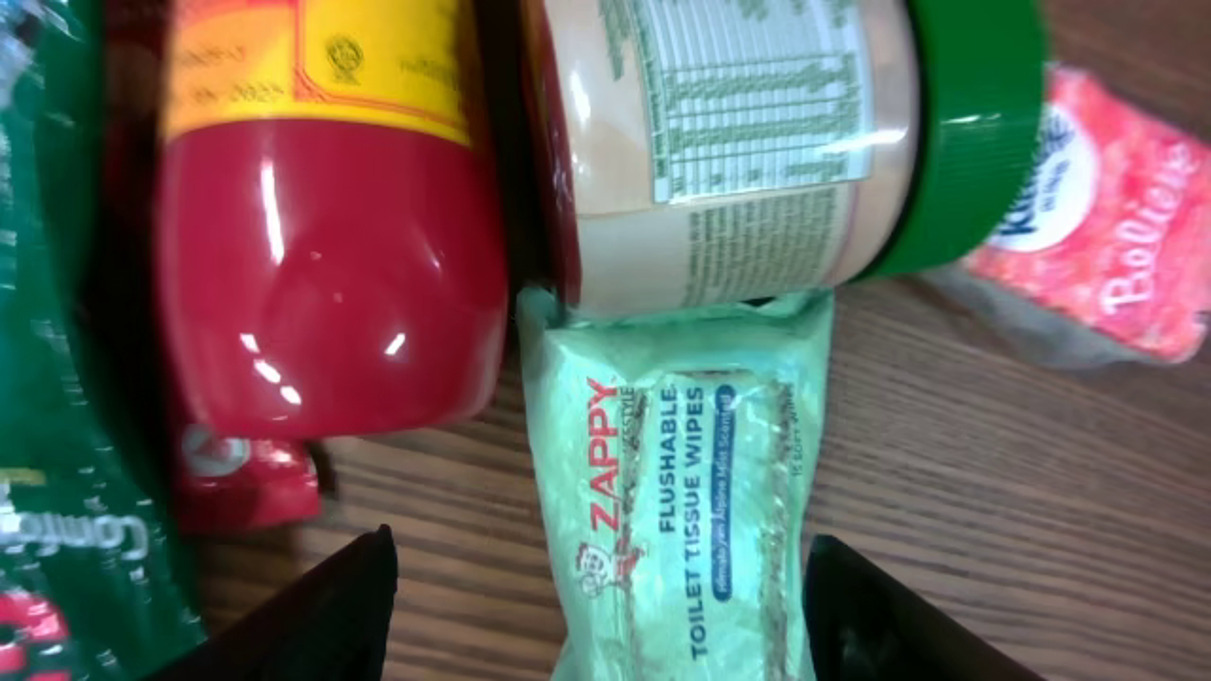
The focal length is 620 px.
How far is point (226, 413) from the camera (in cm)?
10.6
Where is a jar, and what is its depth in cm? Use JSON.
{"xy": [788, 139], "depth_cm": 9.6}
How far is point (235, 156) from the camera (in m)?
0.096
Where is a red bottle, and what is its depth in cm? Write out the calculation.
Pixel: (333, 286)
Endpoints: (161, 219), (498, 219)
Size in pixels = 498 - 161 = 337 px
True size ≈ 5.7 cm
Distance from the camera = focal length × true size / size in pixels = 620 × 5.7 / 337 = 10.5 cm
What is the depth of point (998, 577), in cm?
18.5
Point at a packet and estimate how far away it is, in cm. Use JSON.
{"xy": [674, 398], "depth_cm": 13.2}
